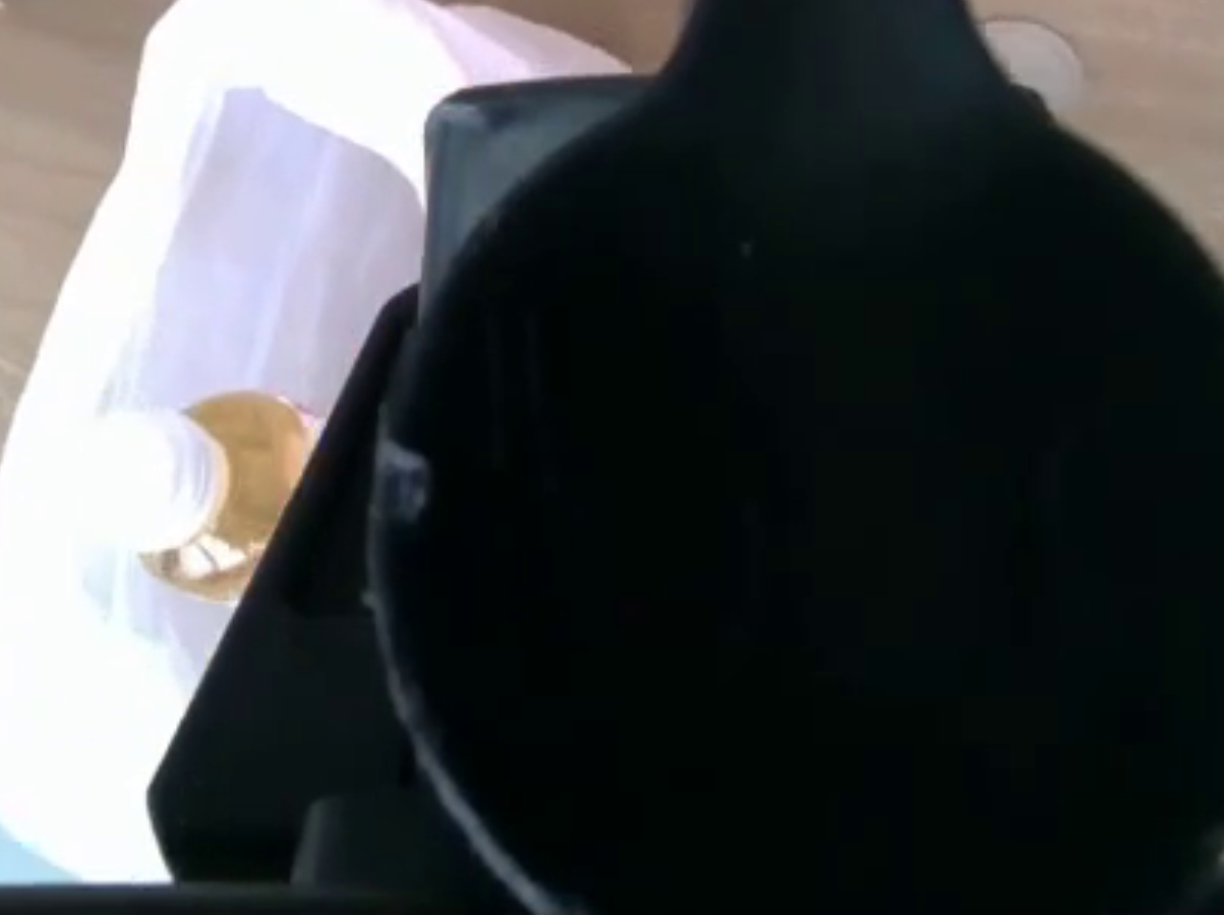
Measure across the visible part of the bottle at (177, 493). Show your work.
Actual size ≈ 6.2 cm
Edges: (144, 564), (225, 393)
Size in pixels = √((225 - 144)² + (564 - 393)²) = 189 px
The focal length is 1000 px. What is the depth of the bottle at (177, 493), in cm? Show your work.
Depth = focal length · actual size / size in pixels = 1000 · 6.2 / 189 = 32.8 cm
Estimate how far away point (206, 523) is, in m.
0.300
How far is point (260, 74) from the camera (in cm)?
35.6
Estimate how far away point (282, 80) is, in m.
0.352
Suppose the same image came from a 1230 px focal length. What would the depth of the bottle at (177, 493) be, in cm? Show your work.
Depth = focal length · actual size / size in pixels = 1230 · 6.2 / 189 = 40.3 cm
